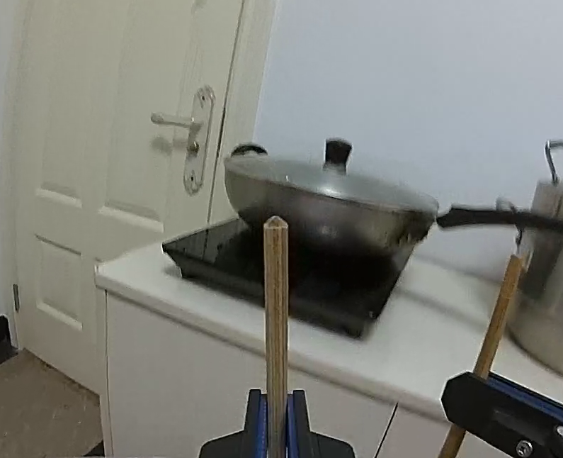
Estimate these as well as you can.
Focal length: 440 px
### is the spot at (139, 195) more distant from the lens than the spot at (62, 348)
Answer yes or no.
no

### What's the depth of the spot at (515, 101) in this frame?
0.71 m

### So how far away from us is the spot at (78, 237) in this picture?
1.21 m

